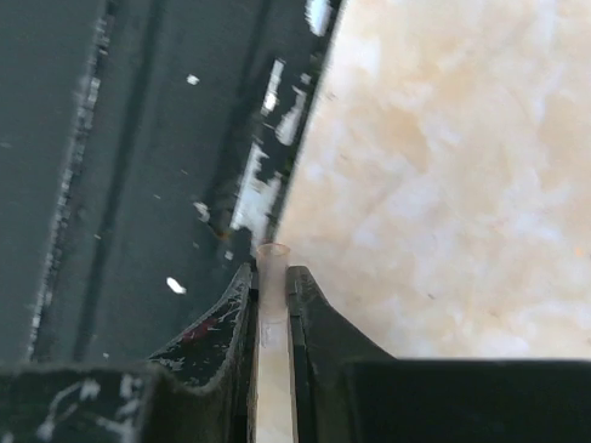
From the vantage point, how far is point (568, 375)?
0.034m

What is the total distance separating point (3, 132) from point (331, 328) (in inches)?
4.32

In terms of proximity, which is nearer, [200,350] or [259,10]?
[200,350]

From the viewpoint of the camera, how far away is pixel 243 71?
14.0 cm

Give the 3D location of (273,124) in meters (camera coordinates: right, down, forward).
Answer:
(-0.007, -0.030, 0.145)

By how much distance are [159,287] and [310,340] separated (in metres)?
0.080

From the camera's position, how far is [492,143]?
0.153m

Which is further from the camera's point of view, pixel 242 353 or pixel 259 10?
pixel 259 10

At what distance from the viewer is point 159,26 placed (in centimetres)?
13.4

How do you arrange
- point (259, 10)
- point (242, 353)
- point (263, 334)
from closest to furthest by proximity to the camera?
point (242, 353), point (259, 10), point (263, 334)

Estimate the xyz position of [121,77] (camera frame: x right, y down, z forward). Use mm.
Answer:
(-50, -42, 135)

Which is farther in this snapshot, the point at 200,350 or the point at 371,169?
the point at 371,169

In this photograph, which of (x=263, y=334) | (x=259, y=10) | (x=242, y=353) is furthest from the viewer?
(x=263, y=334)

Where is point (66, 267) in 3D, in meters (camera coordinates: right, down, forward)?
(-0.071, 0.014, 0.145)

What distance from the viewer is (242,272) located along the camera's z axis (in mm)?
132

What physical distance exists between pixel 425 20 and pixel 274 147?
6.0 centimetres

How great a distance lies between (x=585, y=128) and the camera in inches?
6.08

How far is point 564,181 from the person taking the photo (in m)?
0.158

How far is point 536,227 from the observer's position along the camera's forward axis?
0.526ft

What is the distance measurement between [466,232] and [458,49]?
0.193 feet

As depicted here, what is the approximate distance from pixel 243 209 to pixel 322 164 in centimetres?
2.9

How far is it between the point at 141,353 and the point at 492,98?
0.459 feet

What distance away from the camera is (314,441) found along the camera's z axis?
5.5cm
